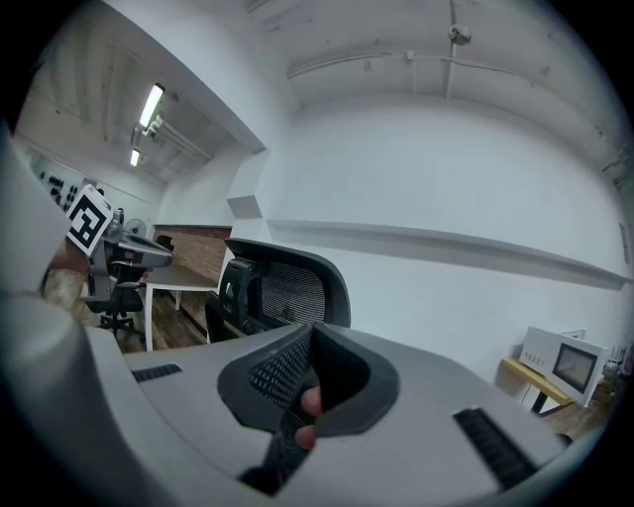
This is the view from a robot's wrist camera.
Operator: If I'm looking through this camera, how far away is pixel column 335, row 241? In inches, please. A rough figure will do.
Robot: 45 in
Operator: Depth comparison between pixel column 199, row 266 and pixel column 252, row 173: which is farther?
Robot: pixel column 199, row 266
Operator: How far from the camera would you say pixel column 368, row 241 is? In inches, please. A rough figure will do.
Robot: 42 in
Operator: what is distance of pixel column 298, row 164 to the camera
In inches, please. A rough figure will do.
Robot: 50 in
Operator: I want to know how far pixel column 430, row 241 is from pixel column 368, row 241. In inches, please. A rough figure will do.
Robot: 17 in
